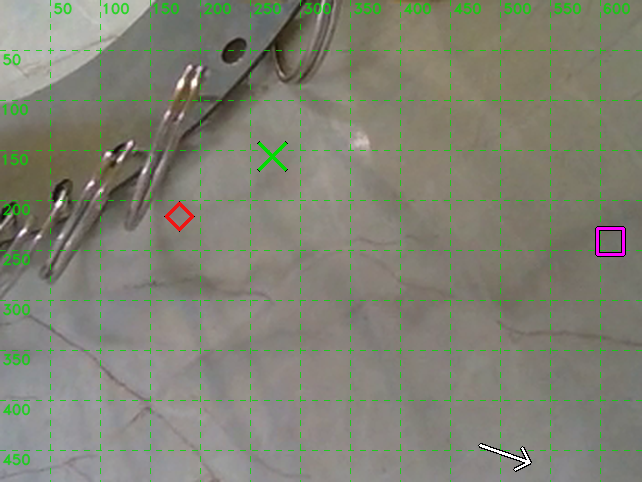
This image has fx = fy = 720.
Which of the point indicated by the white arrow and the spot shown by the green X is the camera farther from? the spot shown by the green X
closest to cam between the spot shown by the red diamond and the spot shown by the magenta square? the spot shown by the magenta square
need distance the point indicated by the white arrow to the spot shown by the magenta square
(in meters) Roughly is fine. about 0.02 m
